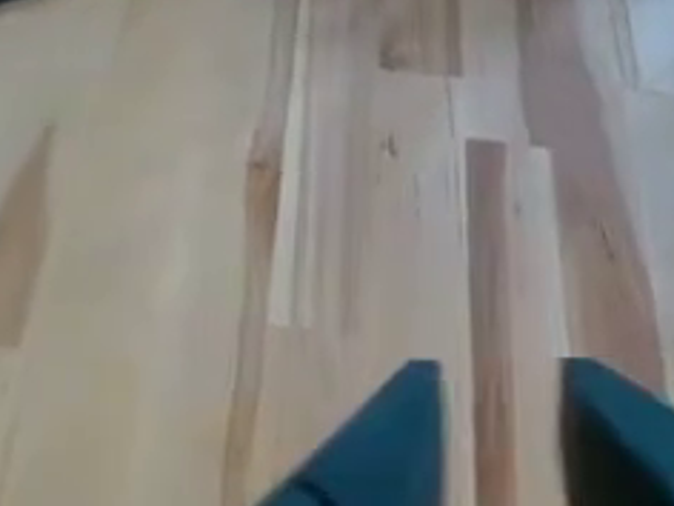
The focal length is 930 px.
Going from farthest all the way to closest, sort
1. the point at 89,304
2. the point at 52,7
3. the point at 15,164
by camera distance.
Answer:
the point at 52,7, the point at 15,164, the point at 89,304

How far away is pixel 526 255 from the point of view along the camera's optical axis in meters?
0.427

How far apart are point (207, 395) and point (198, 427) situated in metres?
0.013

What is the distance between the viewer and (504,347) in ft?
1.314

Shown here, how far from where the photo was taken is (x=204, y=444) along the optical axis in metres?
0.365

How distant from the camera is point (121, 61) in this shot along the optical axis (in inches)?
18.20

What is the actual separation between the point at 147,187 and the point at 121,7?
0.113 metres

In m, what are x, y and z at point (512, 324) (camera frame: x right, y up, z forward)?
(0.079, -0.032, 0.407)

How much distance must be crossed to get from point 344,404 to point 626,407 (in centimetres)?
29.6

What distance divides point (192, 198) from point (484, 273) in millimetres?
136

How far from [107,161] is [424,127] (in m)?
0.152

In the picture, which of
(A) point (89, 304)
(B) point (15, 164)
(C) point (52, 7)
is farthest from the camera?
(C) point (52, 7)

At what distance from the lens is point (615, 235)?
0.439 meters

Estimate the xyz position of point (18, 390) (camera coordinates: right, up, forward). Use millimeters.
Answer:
(-121, -52, 370)

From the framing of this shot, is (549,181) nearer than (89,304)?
No

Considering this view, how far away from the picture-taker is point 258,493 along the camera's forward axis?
0.357 meters

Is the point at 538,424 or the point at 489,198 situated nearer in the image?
the point at 538,424

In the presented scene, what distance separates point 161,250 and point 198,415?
0.256 feet

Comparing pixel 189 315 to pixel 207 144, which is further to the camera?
pixel 207 144

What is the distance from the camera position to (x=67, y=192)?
419mm

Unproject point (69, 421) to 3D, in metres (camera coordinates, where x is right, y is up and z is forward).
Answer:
(-0.100, -0.064, 0.365)

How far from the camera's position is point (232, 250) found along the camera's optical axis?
412 millimetres

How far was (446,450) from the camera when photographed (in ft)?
1.226
